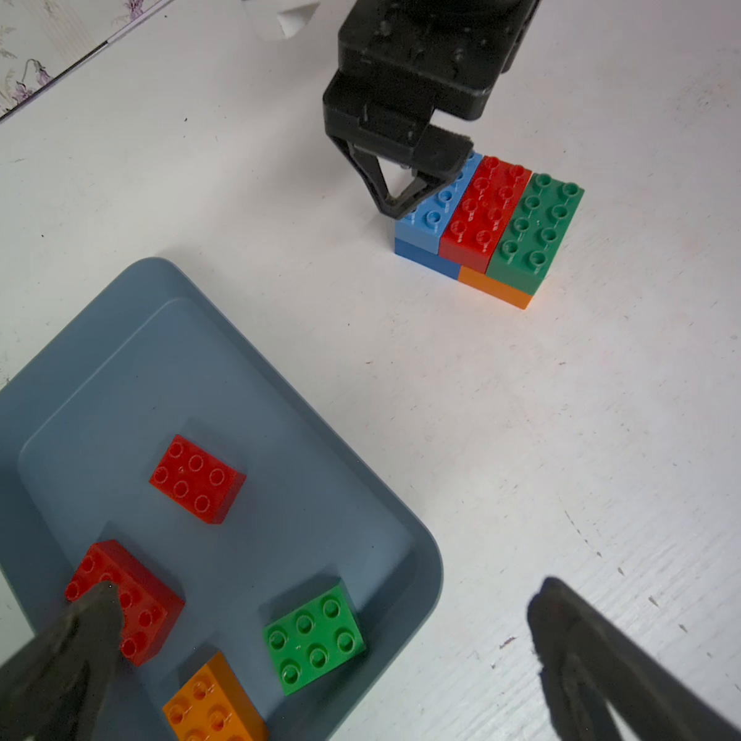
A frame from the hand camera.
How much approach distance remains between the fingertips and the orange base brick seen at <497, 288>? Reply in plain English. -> Close to 19.6 cm.
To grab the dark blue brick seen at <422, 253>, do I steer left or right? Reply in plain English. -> Right for the dark blue brick seen at <422, 253>.
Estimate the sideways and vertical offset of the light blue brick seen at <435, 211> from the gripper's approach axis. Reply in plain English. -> It's 6.5 cm right and 5.1 cm up.
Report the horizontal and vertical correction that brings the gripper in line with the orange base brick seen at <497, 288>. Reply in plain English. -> Jog 10.8 cm right and 0.9 cm up.
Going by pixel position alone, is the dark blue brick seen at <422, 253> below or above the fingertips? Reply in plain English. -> In the shot, the dark blue brick seen at <422, 253> is above the fingertips.
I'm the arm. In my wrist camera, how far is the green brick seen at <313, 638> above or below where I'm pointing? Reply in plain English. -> Moving 13.1 cm down aligns it.
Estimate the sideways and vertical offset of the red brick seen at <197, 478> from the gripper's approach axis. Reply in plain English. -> Move 8.0 cm left and 8.4 cm down.
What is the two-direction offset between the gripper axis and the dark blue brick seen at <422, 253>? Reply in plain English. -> You'd move 6.3 cm right and 2.4 cm up.
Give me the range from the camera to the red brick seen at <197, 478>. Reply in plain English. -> 25.3 cm.
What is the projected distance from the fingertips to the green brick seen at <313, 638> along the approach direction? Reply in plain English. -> That'd be 7.2 cm.
